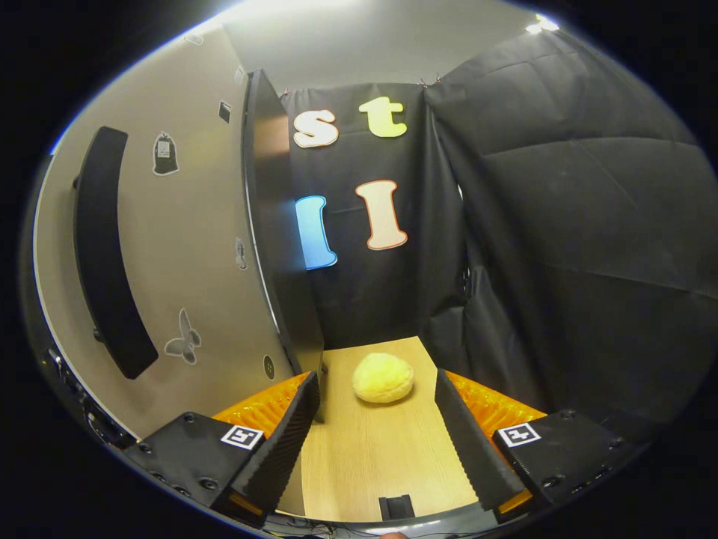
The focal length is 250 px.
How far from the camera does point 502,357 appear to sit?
0.272m

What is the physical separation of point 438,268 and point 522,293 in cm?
14.7

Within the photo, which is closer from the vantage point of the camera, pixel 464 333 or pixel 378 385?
pixel 378 385

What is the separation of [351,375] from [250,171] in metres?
0.246

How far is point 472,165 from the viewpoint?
10.96 inches

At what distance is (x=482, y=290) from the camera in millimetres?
326

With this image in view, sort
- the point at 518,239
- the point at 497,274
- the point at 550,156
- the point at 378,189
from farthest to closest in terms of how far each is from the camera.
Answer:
1. the point at 378,189
2. the point at 497,274
3. the point at 518,239
4. the point at 550,156

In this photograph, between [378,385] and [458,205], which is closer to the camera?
[378,385]

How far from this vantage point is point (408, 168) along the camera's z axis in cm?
35.7

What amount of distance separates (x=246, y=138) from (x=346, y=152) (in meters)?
0.262

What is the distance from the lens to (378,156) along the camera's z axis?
1.152ft

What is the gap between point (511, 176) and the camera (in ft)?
0.707

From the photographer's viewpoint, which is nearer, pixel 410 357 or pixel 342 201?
pixel 410 357

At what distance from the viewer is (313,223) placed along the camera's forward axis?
343mm

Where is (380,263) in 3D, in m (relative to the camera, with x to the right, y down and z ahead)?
(0.033, -0.010, 0.373)

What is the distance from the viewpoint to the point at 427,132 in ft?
1.145

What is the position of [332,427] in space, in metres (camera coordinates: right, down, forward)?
(-0.026, 0.155, 0.166)

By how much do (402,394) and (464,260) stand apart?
0.831 feet

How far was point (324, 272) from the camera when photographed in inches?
14.43

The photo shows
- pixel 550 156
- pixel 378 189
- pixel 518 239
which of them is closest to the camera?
pixel 550 156

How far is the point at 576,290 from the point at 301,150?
432mm

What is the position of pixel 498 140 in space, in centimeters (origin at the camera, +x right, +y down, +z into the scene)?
(16.5, -18.1, 21.5)

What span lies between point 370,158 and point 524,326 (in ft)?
1.192
